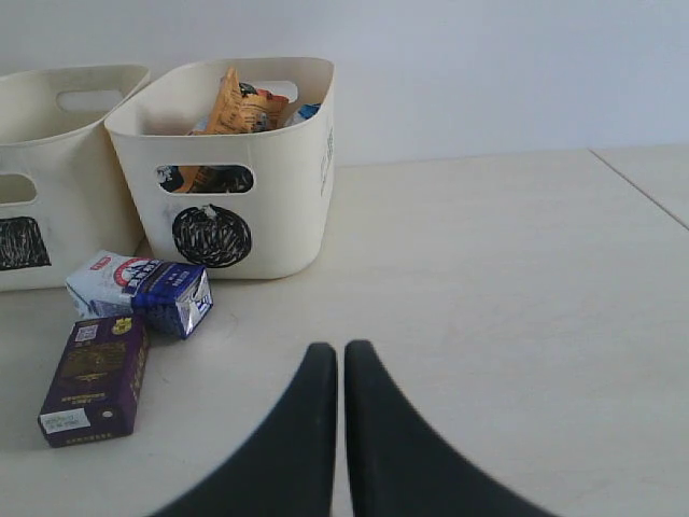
Give me the range from the camera to the spot at pixel (104, 56). A rough figure will do. Answer in a sentence. The spot at pixel (104, 56) sits 612 mm from the camera.
Tell me whether the spot at pixel (463, 173) is closer to the camera than the spot at pixel (462, 437). Write 1 for yes and 0 for no. 0
What is the depth value of the spot at pixel (461, 487)? A rough figure will do. Answer in a sentence. Along the camera's viewing axis, the spot at pixel (461, 487) is 65 mm out.
Does the spot at pixel (343, 473) appear deeper in the image than the spot at pixel (457, 435)? Write 1 for yes and 0 for no. 0
For the log: distance between the spot at pixel (457, 435) and the spot at pixel (462, 437)? A rough figure will do. Answer in a sentence. A straight line from the spot at pixel (457, 435) to the spot at pixel (462, 437) would be 3 mm long.
How far would I have to move to get from the spot at pixel (463, 173) to the spot at pixel (461, 487) in a straight line? A rough figure will do. Answer in a sentence. The distance of the spot at pixel (463, 173) from the spot at pixel (461, 487) is about 624 mm.
I want to know how far the spot at pixel (616, 267) is from the camera. A rough figure will do. Answer in a sentence. The distance between the lens and the spot at pixel (616, 267) is 480 mm.
